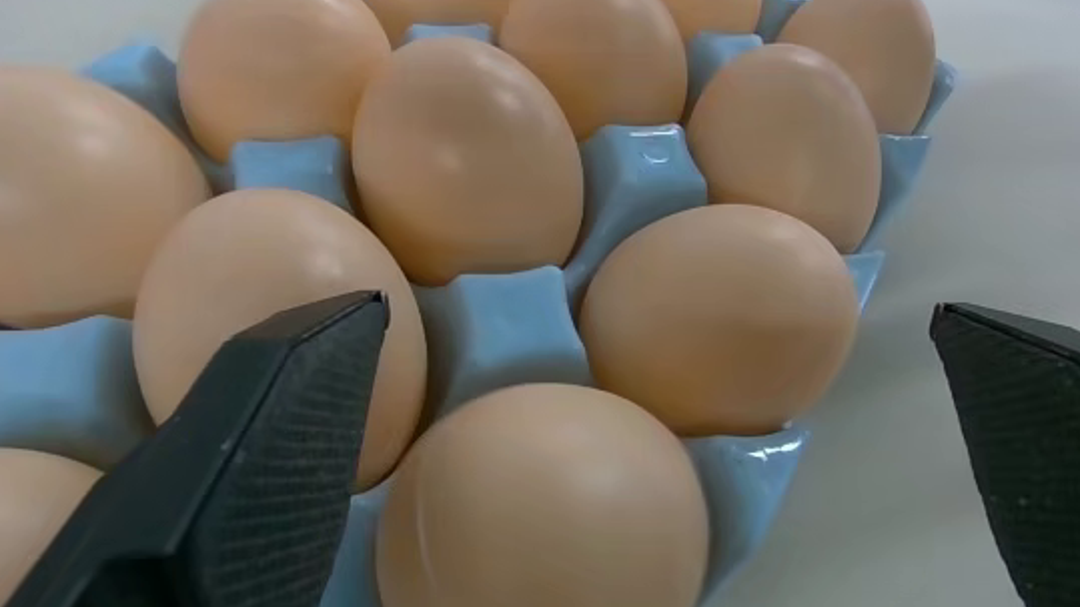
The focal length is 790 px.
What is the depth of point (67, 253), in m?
0.12
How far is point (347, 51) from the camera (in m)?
0.14
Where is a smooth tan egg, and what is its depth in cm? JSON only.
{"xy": [540, 559], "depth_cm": 8.7}
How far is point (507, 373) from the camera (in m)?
0.12
